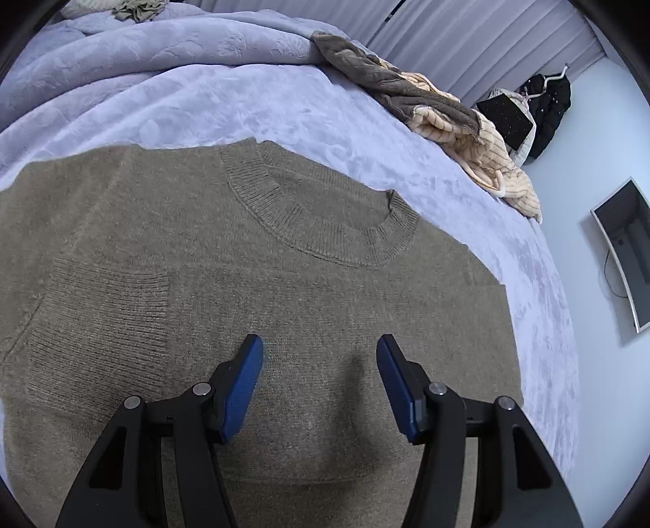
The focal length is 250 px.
* **far object point 324,236 vs point 185,290:** point 324,236
* **depth order point 365,462 vs point 347,293 - farther:** point 347,293
* **line length point 365,462 to point 224,158 (centimeters):** 21.3
